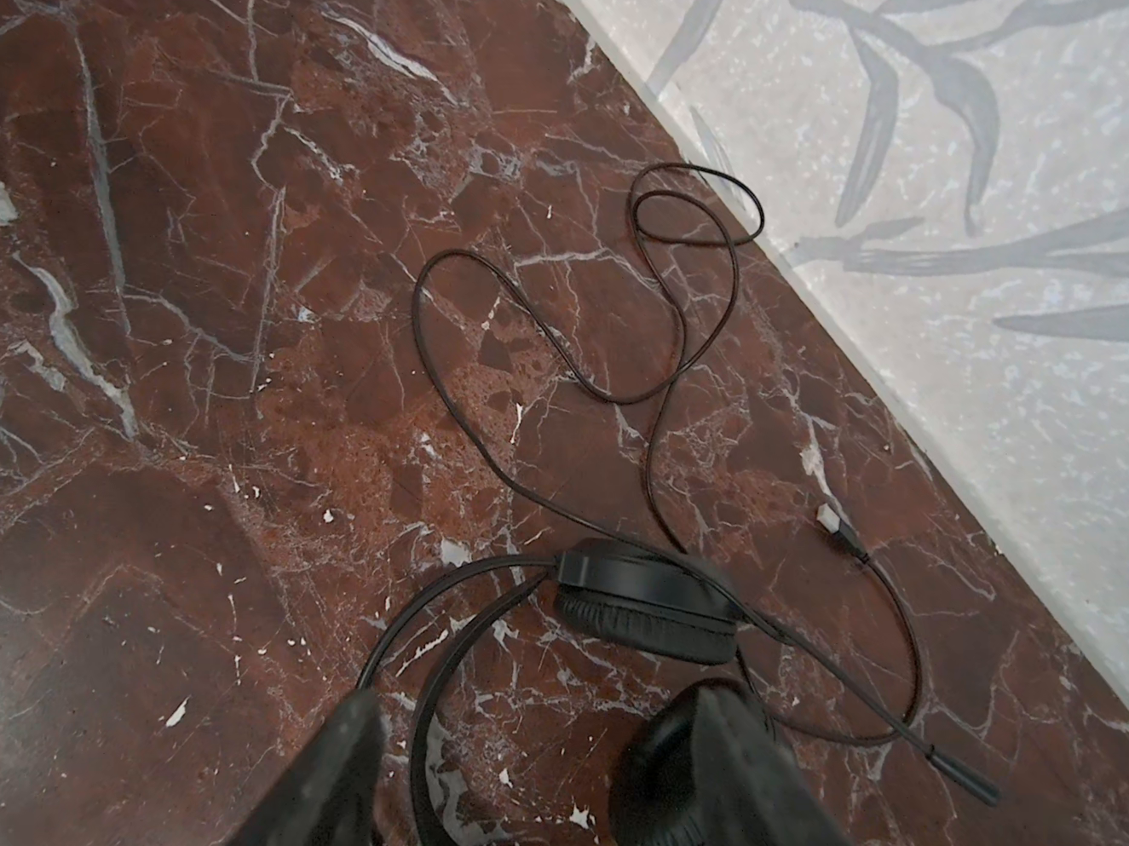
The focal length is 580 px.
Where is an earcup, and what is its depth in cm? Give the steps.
Pixel: (612, 618)
Endpoints: (555, 602), (735, 652)
Size in pixels = √((735 − 555)² + (652 − 602)²) = 187 px
Real size ≈ 9.5 cm
Distance from the camera = focal length × real size ÷ size in pixels = 580 × 9.5 ÷ 187 = 29.5 cm
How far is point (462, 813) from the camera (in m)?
0.316
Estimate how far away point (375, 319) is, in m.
0.391
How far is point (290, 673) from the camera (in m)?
0.313
